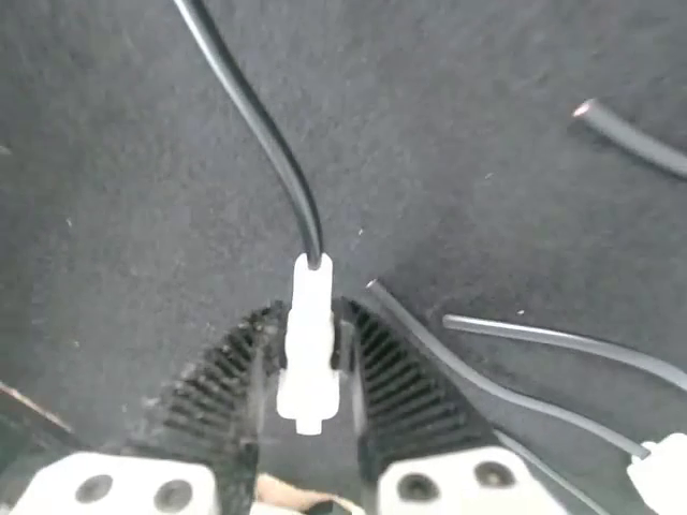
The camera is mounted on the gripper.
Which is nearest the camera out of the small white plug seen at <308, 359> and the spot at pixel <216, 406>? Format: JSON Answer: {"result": "spot at pixel <216, 406>"}
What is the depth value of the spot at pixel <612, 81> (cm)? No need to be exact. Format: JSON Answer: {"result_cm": 13}
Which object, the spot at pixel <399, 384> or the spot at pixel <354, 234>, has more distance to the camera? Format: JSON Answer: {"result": "spot at pixel <354, 234>"}
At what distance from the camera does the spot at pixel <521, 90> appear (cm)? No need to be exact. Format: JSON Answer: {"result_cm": 14}
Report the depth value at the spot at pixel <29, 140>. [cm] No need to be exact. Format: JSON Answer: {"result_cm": 15}
